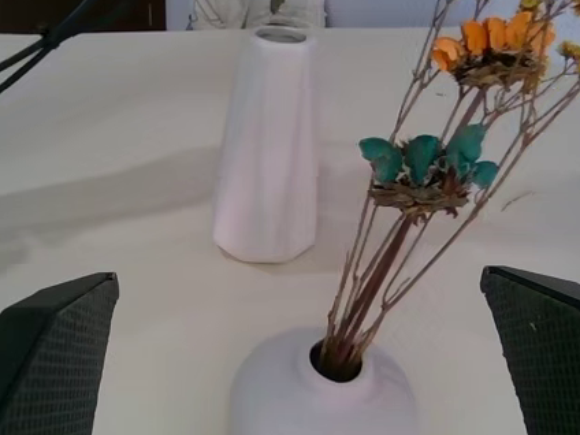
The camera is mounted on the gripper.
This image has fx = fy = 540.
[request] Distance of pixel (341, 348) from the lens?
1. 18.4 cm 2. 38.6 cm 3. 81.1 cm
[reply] 1.
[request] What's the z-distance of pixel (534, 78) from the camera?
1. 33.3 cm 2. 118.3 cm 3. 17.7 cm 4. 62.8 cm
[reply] 3.
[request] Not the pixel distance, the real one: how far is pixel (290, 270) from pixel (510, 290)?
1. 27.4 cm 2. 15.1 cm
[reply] 1.
